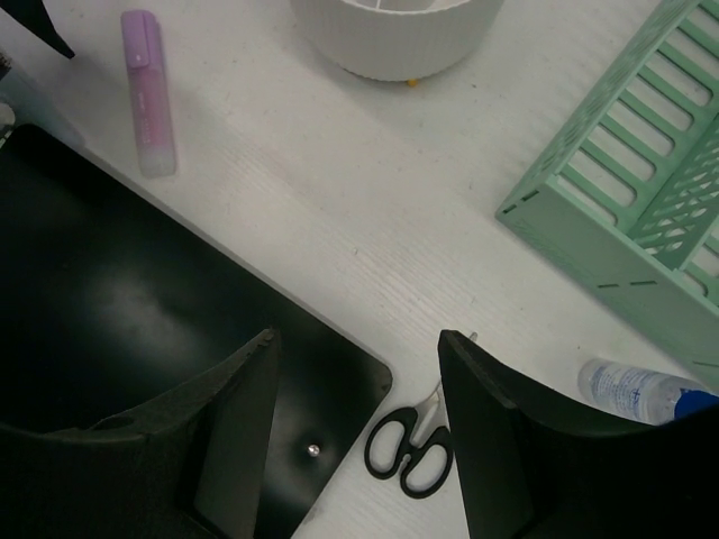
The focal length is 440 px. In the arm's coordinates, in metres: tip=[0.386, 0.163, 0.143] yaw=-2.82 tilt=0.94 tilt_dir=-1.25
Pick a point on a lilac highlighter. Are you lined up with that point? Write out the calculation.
Lilac highlighter: pixel (143, 58)
Spot straight below the gripper: (359, 330)
Offset right in the picture ≈ -0.151 m
Offset up in the picture ≈ 0.189 m
Picture right, in the arm's axes = (cos(yaw), sin(yaw)) = (cos(-2.82), sin(-2.82)) = (-0.949, -0.316)
Picture up, in the arm's axes = (-sin(yaw), cos(yaw)) = (0.316, -0.949)
Move = offset right × picture right + offset up × picture up = -0.151 × (-0.949, -0.316) + 0.189 × (0.316, -0.949) = (0.203, -0.132) m
Goal = tip + move = (0.386, 0.163) + (0.203, -0.132) = (0.589, 0.031) m
Length of the move = √(0.203² + (-0.132)²) = 0.242 m
Lined up (within 0.02 m)? 0.242 ≥ 0.02, so no
